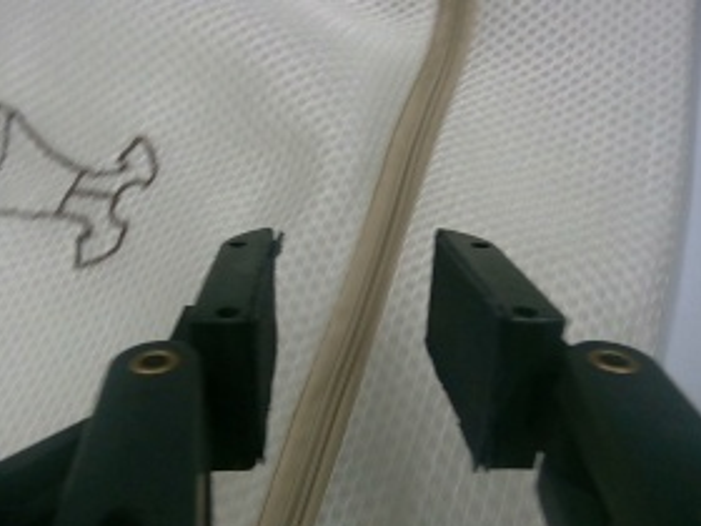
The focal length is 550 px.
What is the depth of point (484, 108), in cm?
18.3
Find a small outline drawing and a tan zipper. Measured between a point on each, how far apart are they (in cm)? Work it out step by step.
Small outline drawing: pixel (86, 206), depth ≈ 18.0 cm
Tan zipper: pixel (311, 444), depth ≈ 13.7 cm
Offset in the image plane ≈ 10.1 cm
Depth offset = 18.0 - 13.7 = 4.3 cm
Total distance = sqrt(offset in the image plane^2 + depth offset^2) = sqrt(10.1^2 + 4.3^2) = 11.0 cm
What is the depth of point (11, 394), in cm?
15.6
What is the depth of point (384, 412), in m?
0.14
